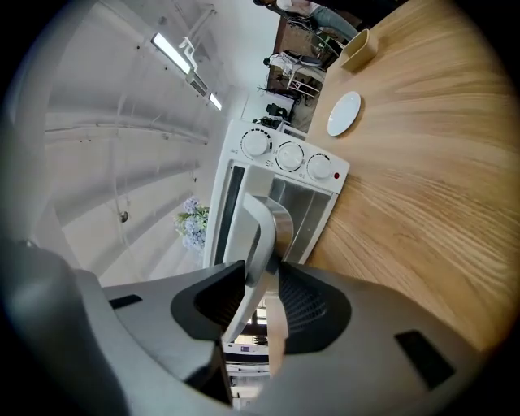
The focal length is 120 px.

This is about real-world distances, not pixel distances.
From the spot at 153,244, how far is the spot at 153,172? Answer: Looks like 2.57 metres.
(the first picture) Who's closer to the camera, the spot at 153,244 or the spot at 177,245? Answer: The spot at 153,244 is closer.
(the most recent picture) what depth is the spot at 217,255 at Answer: 0.26 metres, roughly.
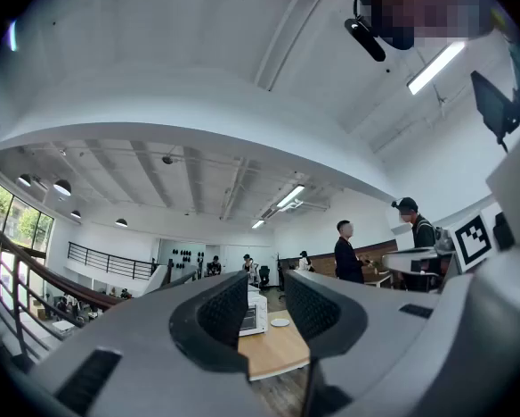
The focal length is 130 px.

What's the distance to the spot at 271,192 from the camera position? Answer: It's roughly 4.47 metres from the lens.
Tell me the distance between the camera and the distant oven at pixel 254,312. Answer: It's 0.80 metres away.
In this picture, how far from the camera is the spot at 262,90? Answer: 1.47 metres.
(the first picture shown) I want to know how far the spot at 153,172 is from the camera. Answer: 2.78 metres, roughly.
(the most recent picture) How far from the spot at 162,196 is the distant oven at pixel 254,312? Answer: Somewhere around 5.87 metres.
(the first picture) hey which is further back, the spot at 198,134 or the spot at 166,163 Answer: The spot at 198,134 lies farther out.
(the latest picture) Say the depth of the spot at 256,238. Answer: I'd estimate 6.83 metres.
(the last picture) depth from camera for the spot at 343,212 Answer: About 3.51 metres from the camera.
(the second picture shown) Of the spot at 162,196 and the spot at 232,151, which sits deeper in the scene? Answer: I'd go with the spot at 162,196.
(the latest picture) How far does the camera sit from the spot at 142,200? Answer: I'd estimate 5.42 metres.
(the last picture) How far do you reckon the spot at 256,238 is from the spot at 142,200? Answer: They're about 6.05 metres apart.
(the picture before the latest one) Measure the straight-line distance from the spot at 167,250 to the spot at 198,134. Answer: 5.10 metres
